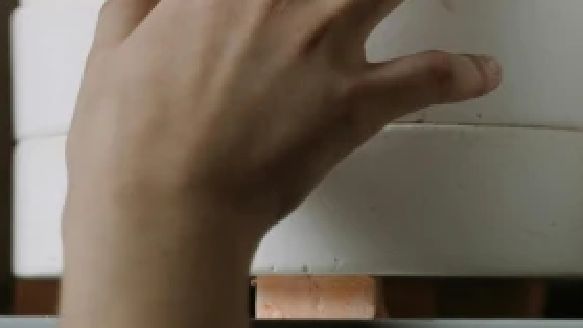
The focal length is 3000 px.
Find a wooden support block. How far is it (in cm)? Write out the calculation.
Position in the image: (318, 295)
Opposite edges: (255, 295), (383, 297)
Size in the image = √((383 − 255)² + (297 − 295)²) = 128 px
Actual size ≈ 5.8 cm
Depth = focal length × actual size ÷ size in the image = 3000 × 5.8 ÷ 128 = 135.9 cm
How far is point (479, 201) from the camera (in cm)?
137.1
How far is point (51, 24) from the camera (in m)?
1.412
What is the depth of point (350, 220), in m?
1.356
